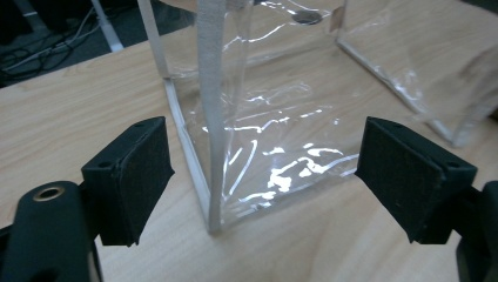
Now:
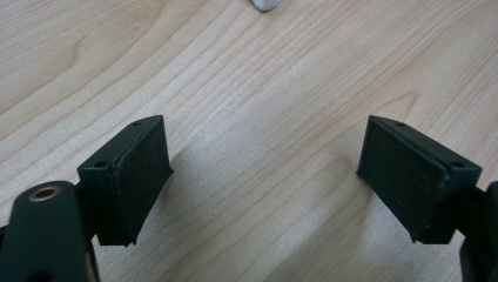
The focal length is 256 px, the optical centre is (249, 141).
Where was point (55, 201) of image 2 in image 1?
on the gripper
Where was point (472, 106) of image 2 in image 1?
out of view
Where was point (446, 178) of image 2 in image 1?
on the gripper
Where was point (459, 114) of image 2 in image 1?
out of view
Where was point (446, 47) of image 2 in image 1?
out of view
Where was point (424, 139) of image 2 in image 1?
on the gripper
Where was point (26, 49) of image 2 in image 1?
out of view
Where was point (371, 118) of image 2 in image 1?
on the gripper
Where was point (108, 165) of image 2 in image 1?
on the gripper
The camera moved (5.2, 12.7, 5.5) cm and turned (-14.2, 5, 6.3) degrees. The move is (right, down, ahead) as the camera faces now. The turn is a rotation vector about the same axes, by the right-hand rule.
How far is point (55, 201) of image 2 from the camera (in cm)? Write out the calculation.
In image 1: it moves with the camera, so can't triangulate
Estimated depth ≈ 5.7 cm
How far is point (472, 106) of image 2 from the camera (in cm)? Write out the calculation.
In image 1: out of view, so can't triangulate
Estimated depth ≈ 11.9 cm
